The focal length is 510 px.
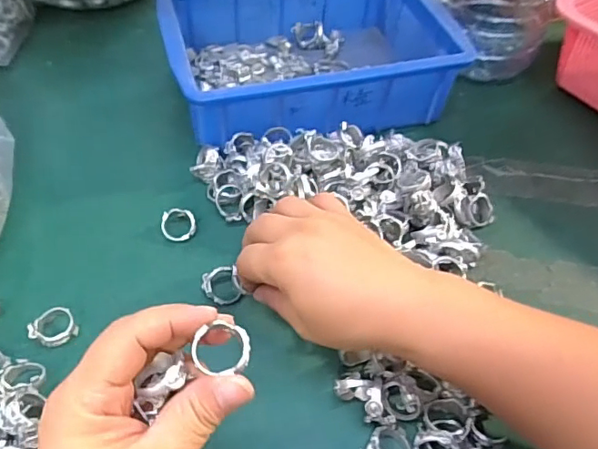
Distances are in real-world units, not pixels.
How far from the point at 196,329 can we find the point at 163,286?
0.488ft

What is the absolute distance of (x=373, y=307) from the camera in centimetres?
26.2

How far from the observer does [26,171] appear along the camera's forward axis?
16.31 inches

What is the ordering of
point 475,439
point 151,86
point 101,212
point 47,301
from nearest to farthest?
point 475,439
point 47,301
point 101,212
point 151,86

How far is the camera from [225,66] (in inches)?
19.83

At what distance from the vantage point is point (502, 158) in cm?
45.8

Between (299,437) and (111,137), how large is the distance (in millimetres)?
303

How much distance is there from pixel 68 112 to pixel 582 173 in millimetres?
456

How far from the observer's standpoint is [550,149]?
0.47m

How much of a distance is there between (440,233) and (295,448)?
0.577ft

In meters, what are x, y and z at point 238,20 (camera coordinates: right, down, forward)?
(-0.061, -0.204, 0.519)

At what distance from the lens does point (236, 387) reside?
20.6 cm

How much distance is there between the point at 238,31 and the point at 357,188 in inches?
9.83

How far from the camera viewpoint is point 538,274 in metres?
0.39

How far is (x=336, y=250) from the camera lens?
0.907ft

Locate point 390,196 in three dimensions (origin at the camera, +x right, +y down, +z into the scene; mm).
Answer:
(67, -20, 387)

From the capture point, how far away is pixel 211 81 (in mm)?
488

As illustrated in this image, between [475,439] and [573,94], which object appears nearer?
[475,439]

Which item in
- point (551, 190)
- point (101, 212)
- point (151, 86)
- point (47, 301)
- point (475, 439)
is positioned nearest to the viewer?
point (475, 439)

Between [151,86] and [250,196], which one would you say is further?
[151,86]

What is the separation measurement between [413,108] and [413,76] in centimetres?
4.0

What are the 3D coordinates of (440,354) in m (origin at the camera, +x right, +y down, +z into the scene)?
(0.069, 0.065, 0.255)

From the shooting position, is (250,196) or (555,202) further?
(555,202)
